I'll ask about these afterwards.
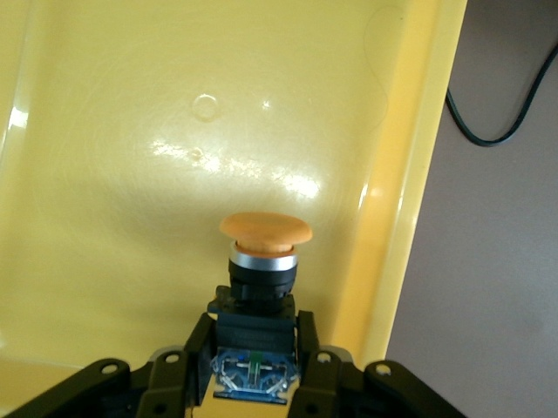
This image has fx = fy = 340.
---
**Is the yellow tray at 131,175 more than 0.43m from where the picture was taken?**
No.

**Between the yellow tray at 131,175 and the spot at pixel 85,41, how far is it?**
About 0.082m.

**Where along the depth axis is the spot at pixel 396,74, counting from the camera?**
About 0.213m.

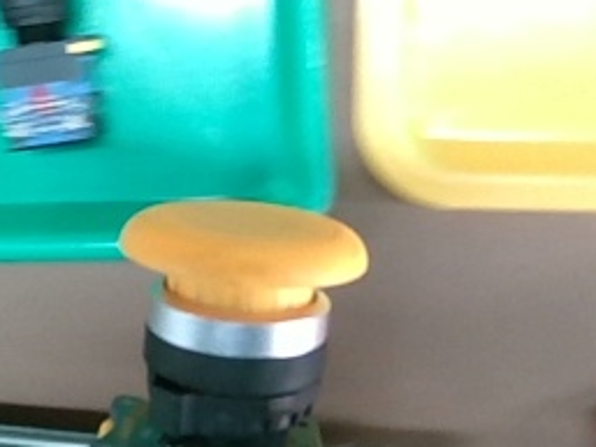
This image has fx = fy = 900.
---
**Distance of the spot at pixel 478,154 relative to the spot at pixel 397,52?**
About 0.054m.

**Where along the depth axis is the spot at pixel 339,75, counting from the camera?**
About 0.361m.

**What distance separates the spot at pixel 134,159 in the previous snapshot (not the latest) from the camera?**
About 0.201m.

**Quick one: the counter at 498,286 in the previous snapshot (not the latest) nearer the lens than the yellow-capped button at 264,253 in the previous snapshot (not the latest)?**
No.

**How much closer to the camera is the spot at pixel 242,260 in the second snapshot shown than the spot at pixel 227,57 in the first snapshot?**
0.068m.

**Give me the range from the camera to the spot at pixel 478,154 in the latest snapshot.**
About 0.357m.

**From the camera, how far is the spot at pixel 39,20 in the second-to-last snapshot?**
About 0.191m.

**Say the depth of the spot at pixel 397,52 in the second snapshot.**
About 0.339m.

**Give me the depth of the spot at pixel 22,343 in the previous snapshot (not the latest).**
About 0.199m.

